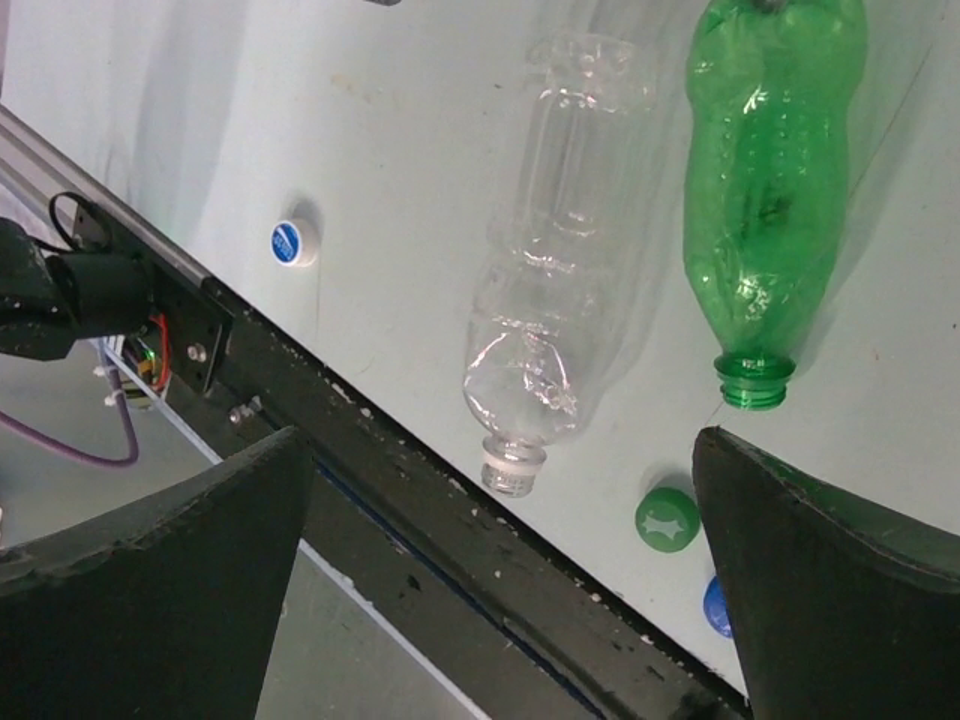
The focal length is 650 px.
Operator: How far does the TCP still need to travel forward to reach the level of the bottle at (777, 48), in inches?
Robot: 5.4 in
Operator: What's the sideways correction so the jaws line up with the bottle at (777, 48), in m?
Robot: 0.093 m to the right
